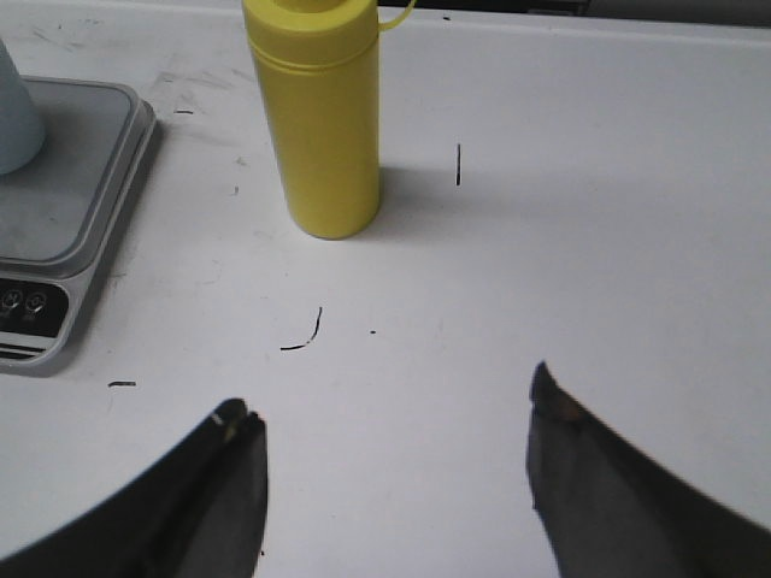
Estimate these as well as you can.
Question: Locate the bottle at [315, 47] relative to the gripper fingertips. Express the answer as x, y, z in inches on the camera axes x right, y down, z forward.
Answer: (-1.3, -5.1, 5.6)

